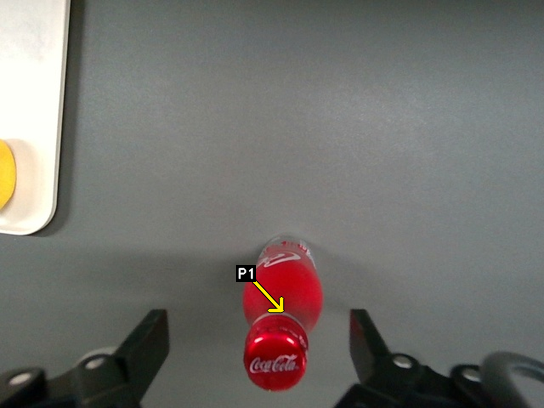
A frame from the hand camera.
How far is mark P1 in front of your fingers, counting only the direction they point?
1.0 cm
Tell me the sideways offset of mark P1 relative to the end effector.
1.3 cm to the right
